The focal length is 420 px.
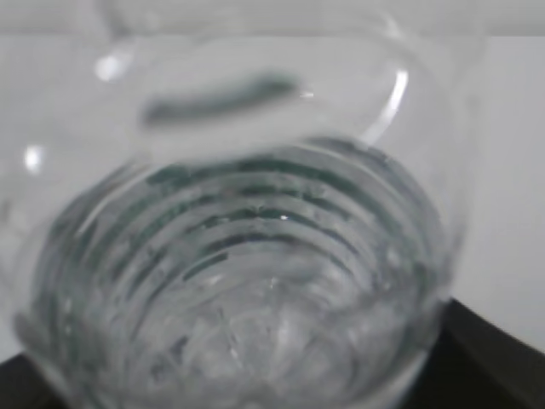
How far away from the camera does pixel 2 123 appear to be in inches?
11.35

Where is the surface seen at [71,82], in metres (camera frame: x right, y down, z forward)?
(-0.159, -0.084, 0.331)

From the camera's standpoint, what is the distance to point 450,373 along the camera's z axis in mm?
80

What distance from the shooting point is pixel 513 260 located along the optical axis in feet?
0.549

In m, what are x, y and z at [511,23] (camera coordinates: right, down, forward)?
(0.197, -0.138, 0.350)

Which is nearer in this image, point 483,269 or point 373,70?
point 483,269

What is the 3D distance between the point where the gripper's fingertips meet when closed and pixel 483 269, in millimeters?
94

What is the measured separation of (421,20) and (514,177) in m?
0.210

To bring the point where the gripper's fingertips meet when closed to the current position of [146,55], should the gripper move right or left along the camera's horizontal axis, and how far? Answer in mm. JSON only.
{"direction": "left", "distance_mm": 108}

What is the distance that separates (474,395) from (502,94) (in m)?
0.244

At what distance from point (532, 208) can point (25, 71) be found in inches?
14.86

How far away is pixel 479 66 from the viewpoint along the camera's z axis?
297 mm

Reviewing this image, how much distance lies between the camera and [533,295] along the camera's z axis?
154 mm

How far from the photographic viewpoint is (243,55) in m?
0.348

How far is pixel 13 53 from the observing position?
387 millimetres

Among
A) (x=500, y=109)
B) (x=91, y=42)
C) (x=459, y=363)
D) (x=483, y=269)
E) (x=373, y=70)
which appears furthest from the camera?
(x=91, y=42)

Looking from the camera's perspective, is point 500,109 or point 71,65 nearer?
point 500,109

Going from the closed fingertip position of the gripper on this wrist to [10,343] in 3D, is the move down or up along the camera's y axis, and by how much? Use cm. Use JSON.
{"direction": "down", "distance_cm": 3.4}

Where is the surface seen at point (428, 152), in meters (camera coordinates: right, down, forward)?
(0.085, -0.020, 0.231)

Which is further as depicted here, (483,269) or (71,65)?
(71,65)

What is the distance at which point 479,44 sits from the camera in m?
0.326

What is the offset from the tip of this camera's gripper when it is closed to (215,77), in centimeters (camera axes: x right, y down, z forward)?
(-4.5, -11.2, 20.4)

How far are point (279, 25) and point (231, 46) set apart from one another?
55 millimetres

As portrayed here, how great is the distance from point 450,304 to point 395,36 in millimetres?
315

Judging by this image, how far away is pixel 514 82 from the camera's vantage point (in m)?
0.277

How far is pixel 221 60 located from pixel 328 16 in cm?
10.7

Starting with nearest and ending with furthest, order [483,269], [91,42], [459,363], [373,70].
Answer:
1. [459,363]
2. [483,269]
3. [373,70]
4. [91,42]
